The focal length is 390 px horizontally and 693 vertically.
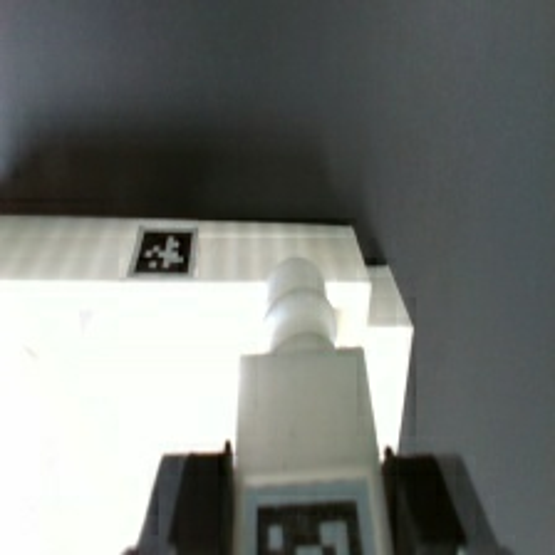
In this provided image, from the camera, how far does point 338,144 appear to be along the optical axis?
16.9 centimetres

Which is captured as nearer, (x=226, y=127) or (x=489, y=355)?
(x=226, y=127)

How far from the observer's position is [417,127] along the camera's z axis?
0.171 metres

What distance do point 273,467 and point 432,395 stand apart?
0.525ft

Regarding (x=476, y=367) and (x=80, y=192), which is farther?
(x=476, y=367)

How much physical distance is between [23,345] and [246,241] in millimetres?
103

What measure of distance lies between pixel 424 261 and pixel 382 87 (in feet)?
0.181

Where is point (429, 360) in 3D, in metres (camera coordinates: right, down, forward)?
(0.079, 0.026, 0.208)

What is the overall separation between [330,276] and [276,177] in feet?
0.115

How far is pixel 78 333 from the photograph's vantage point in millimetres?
175

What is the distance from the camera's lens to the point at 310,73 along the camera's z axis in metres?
0.159

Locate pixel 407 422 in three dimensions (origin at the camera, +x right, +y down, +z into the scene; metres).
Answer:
(0.070, 0.047, 0.218)

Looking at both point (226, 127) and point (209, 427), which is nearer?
point (226, 127)

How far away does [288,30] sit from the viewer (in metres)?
0.154

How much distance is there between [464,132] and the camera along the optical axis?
174 mm

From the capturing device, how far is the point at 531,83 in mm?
171

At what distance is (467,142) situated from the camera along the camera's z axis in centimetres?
17.5

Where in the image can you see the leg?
[305,372]
